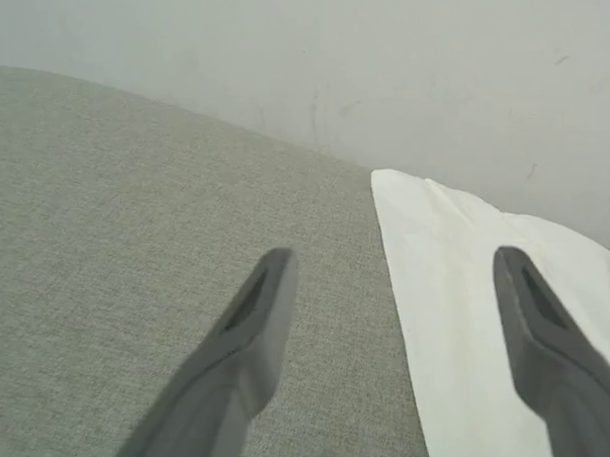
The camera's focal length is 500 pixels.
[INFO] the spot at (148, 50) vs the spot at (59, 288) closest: the spot at (59, 288)
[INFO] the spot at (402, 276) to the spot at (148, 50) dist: 45.4cm
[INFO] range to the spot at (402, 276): 31.1cm
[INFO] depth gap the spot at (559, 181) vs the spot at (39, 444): 36.1cm
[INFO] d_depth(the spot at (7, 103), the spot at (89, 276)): 14.1cm
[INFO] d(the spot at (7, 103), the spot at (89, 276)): 21.7cm
